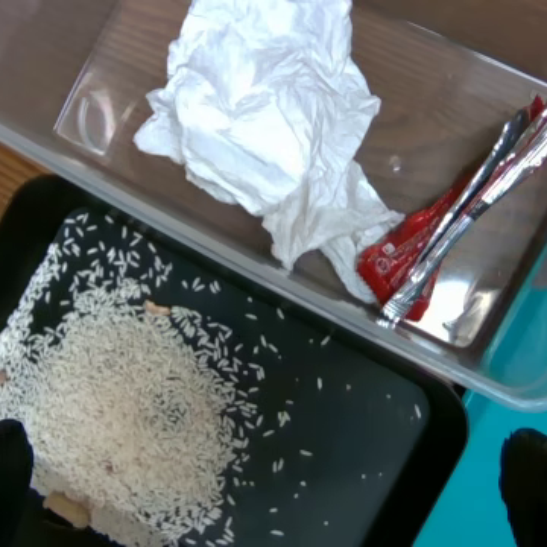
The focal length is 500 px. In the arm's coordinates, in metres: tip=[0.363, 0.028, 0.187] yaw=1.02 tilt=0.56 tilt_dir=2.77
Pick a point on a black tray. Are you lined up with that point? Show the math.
Black tray: pixel (353, 509)
Going straight down, the gripper lands at: (305, 366)
Error right in the picture: about 0.028 m
Error up in the picture: about -0.080 m
Picture right, in the arm's axes = (cos(yaw), sin(yaw)) = (cos(1.02), sin(1.02)) = (0.523, 0.852)
Picture up, in the arm's axes = (-sin(yaw), cos(yaw)) = (-0.852, 0.523)
Move = error right * picture right + error up * picture up = 0.028 * (0.523, 0.852) + (-0.080) * (-0.852, 0.523) = (0.083, -0.018) m
New position = tip + move = (0.363, 0.028) + (0.083, -0.018) = (0.446, 0.010) m
Distance to move = sqrt(0.083^2 + (-0.018)^2) = 0.085 m
Lined up (within 0.02 m)? 0.085 >= 0.02, so no
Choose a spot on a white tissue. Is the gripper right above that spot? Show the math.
White tissue: pixel (265, 105)
Going straight down, the gripper lands at: (305, 366)
Error right in the picture: about -0.021 m
Error up in the picture: about 0.142 m
Picture right, in the arm's axes = (cos(yaw), sin(yaw)) = (cos(1.02), sin(1.02)) = (0.523, 0.852)
Picture up, in the arm's axes = (-sin(yaw), cos(yaw)) = (-0.852, 0.523)
Move = error right * picture right + error up * picture up = -0.021 * (0.523, 0.852) + 0.142 * (-0.852, 0.523) = (-0.132, 0.056) m
New position = tip + move = (0.363, 0.028) + (-0.132, 0.056) = (0.231, 0.084) m
Distance to move = sqrt((-0.132)^2 + 0.056^2) = 0.143 m
Lined up (within 0.02 m)? 0.143 >= 0.02, so no
